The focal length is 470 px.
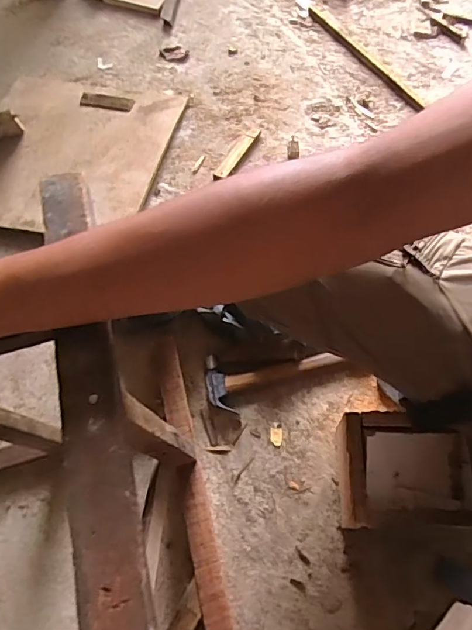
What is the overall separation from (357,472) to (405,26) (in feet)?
3.397

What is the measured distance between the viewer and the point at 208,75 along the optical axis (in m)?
0.963

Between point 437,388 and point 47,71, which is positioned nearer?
point 437,388

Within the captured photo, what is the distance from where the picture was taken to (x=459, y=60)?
979 millimetres

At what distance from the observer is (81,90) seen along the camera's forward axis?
952 millimetres

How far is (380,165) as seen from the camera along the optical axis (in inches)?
9.56

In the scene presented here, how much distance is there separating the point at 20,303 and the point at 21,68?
3.094 feet

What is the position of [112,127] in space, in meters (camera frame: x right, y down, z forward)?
(-0.243, -0.373, 0.904)

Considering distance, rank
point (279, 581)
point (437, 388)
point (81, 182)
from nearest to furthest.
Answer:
point (81, 182) → point (437, 388) → point (279, 581)

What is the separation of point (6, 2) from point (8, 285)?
1235 millimetres

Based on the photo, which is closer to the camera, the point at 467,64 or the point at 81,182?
the point at 81,182

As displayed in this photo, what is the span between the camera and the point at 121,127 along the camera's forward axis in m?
0.903

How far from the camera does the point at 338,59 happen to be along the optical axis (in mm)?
998

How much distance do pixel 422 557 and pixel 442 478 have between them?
4.61 inches

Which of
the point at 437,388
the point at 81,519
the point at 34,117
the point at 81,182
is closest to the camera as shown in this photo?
the point at 81,519

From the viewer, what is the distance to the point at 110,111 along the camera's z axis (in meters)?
0.918

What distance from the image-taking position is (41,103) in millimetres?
939

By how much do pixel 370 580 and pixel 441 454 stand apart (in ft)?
0.597

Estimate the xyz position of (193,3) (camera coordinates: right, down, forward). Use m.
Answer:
(-0.103, -0.748, 1.041)

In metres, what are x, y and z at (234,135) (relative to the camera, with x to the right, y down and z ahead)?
(-0.003, -0.358, 0.889)

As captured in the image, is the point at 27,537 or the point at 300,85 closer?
the point at 27,537

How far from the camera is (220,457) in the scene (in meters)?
0.676

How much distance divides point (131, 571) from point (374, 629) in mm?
448
